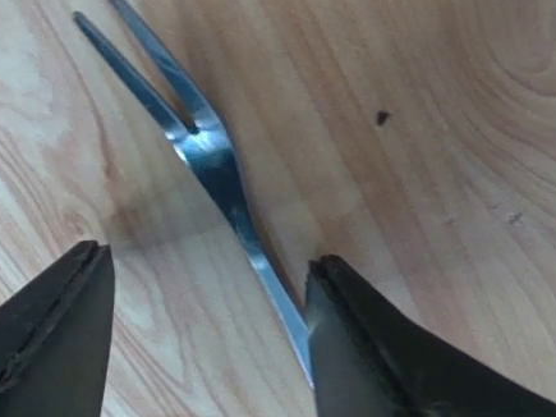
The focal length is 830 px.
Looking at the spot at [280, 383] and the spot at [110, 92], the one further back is the spot at [280, 383].
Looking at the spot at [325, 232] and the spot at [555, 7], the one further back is the spot at [325, 232].
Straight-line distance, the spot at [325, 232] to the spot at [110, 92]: 4.5 cm.
